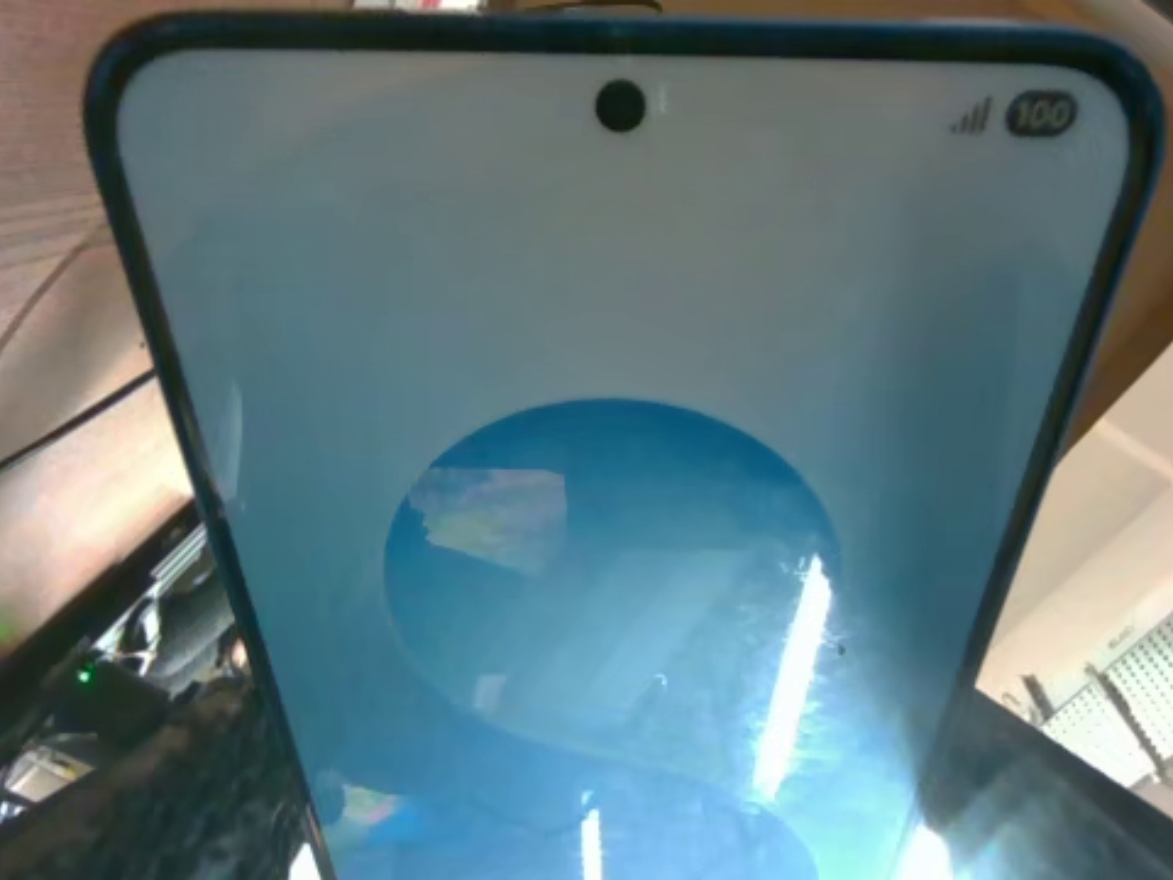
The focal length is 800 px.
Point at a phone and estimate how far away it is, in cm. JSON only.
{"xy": [619, 294], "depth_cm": 6.9}
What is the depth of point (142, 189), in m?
0.07
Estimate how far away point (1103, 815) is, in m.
0.06
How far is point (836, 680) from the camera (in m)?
0.09
